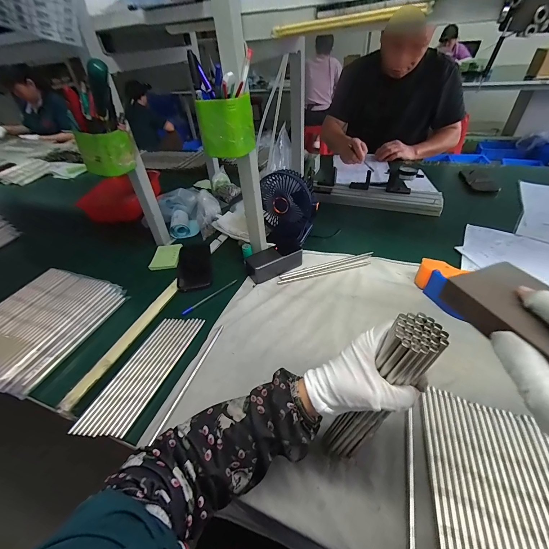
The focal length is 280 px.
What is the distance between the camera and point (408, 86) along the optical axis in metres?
1.188

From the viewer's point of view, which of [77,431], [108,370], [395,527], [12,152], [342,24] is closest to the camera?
[395,527]

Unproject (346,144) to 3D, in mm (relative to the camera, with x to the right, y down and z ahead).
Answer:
(274, -496, 1055)

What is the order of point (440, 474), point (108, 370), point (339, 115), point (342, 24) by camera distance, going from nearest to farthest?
point (440, 474), point (342, 24), point (108, 370), point (339, 115)

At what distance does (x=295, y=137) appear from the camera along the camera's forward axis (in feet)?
2.609

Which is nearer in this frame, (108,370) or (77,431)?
(77,431)

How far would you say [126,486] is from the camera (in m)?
0.242

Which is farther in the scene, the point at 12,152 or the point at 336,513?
the point at 12,152

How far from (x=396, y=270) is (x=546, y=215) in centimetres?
53.6

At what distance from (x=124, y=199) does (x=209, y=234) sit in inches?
21.38

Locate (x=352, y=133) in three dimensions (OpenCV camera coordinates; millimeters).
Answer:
(397, -720, 1402)

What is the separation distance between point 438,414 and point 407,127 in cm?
127.5

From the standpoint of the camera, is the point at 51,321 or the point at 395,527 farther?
the point at 51,321

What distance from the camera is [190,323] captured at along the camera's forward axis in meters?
0.559

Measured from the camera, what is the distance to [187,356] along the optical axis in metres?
0.497

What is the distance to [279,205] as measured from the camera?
0.662 metres

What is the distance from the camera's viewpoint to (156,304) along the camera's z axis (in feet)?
2.024

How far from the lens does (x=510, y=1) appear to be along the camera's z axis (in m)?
0.308

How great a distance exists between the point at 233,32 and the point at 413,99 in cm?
111.2

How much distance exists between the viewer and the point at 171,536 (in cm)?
22.8

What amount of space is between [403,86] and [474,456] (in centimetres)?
138.3

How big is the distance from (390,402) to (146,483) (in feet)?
0.739

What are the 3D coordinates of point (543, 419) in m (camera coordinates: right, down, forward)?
(0.162, 0.087, 0.166)
